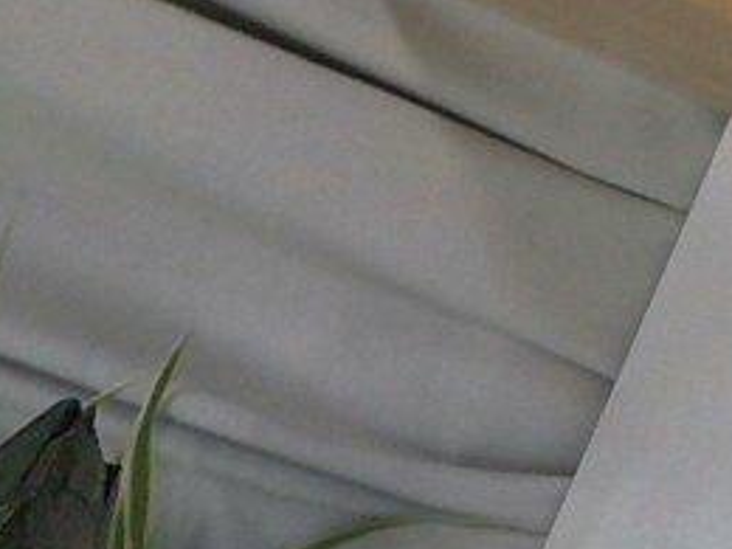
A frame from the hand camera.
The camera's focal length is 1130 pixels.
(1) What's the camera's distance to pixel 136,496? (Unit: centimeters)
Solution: 54.0 cm
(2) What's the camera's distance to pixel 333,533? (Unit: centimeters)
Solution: 57.5 cm
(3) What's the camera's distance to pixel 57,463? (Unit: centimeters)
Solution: 8.8 cm
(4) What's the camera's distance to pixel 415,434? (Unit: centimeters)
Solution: 57.5 cm
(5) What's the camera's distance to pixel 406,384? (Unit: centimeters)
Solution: 57.2 cm
